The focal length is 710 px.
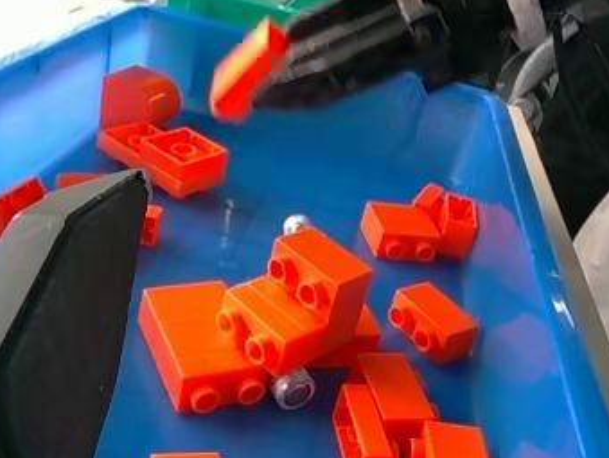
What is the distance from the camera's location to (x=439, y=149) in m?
0.445

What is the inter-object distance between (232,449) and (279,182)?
0.193 metres

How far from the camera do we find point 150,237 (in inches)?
12.47

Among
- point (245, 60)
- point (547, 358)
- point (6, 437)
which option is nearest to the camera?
point (6, 437)

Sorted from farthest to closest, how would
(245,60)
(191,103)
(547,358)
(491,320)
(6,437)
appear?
(191,103) → (245,60) → (491,320) → (547,358) → (6,437)

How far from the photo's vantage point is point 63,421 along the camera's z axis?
7.6 cm

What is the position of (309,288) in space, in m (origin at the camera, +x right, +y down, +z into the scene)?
(0.002, 0.019, 0.241)

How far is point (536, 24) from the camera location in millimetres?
272

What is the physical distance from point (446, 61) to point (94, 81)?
0.645 ft

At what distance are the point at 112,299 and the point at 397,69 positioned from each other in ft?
0.750

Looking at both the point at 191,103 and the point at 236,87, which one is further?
the point at 191,103

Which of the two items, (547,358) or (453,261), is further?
(453,261)

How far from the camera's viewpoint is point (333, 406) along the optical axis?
0.251 m

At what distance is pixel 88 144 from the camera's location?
379 mm

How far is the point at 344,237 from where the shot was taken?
0.359m

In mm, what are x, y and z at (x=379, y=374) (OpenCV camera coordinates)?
(26, 49, 248)

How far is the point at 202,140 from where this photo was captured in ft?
1.218

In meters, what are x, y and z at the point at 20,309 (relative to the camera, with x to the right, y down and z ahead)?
(-0.026, 0.007, 0.068)

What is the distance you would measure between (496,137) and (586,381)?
18.9 cm

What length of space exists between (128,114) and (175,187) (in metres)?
0.071

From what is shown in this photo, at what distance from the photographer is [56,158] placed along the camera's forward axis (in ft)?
1.162

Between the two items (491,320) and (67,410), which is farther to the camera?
(491,320)

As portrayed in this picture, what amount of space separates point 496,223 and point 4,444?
27.0 cm
